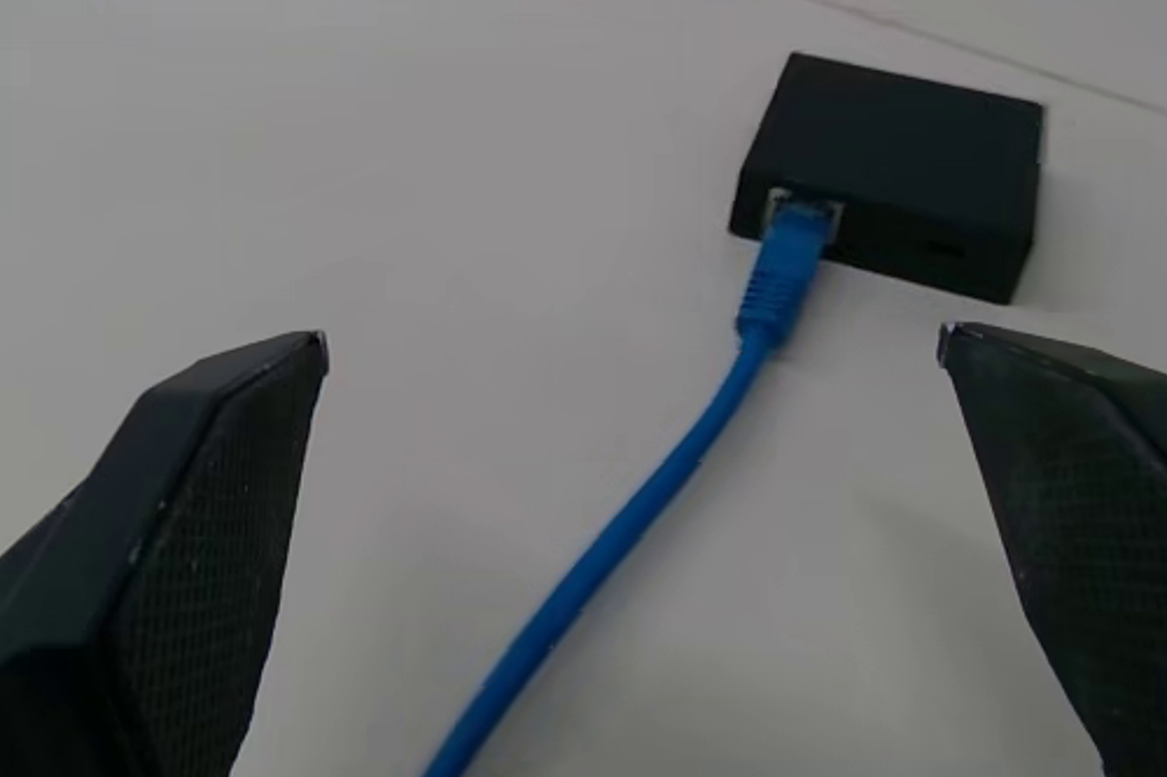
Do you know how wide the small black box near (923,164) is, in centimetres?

I'd estimate 5.2 centimetres.

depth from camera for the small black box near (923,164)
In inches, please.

6.9 inches.

